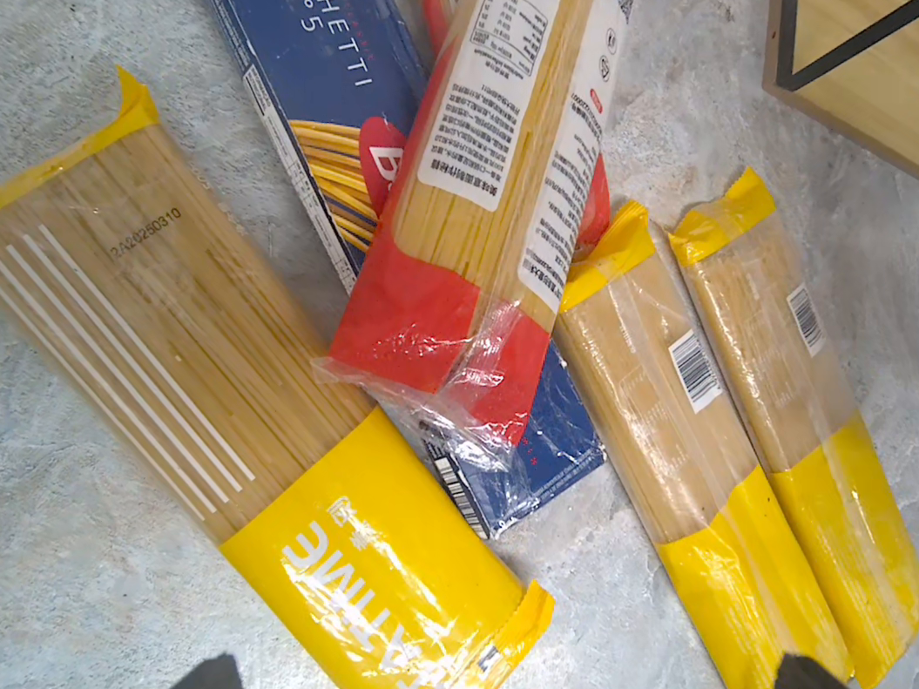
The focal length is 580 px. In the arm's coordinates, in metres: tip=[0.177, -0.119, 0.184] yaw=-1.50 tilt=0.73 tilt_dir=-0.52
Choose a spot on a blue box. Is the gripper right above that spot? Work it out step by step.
Blue box: pixel (316, 33)
Going straight down, the gripper lands at: (346, 524)
Offset right in the picture ≈ -0.017 m
Offset up in the picture ≈ 0.182 m
Picture right, in the arm's axes = (cos(yaw), sin(yaw)) = (cos(-1.50), sin(-1.50)) = (0.071, -0.997)
Picture up, in the arm's axes = (-sin(yaw), cos(yaw)) = (0.997, 0.071)
Move = offset right · picture right + offset up · picture up = -0.017 · (0.071, -0.997) + 0.182 · (0.997, 0.071) = (0.180, 0.030) m
Target = tip + move = (0.177, -0.119) + (0.180, 0.030) = (0.357, -0.089) m
Distance to move = √(0.180² + 0.030²) = 0.182 m
Lined up (within 0.02 m)? 0.182 ≥ 0.02, so no
